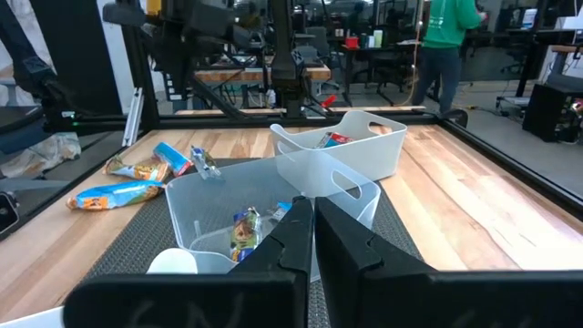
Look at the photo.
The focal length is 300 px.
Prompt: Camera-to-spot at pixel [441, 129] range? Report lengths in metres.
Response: Somewhere near 0.72m.

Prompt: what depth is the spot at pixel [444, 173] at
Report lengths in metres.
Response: I'd estimate 0.51m.

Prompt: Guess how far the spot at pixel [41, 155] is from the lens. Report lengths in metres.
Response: About 2.42m from the camera.

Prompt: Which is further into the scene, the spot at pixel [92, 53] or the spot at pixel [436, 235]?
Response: Looks like the spot at pixel [92, 53].

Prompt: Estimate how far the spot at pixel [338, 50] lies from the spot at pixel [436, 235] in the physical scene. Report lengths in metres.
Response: Best guess: 3.24m.

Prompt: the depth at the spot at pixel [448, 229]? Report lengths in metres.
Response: Its depth is about 0.37m.

